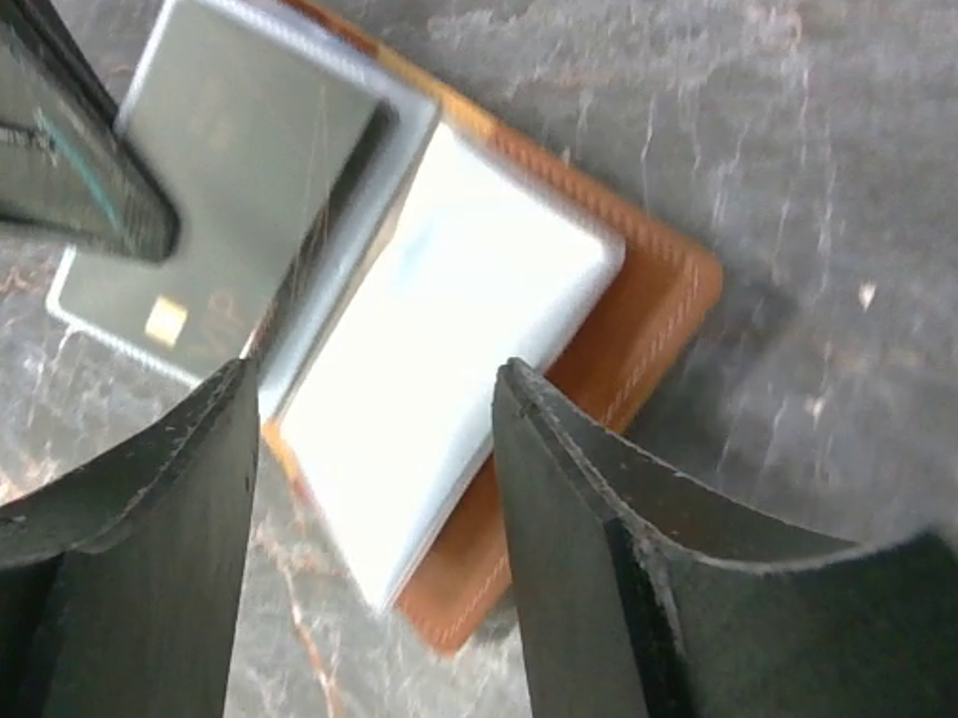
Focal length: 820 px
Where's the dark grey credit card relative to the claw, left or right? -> Left
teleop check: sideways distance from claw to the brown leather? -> 0.051m to the right
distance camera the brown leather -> 0.157m
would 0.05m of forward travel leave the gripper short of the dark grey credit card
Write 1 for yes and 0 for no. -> 1
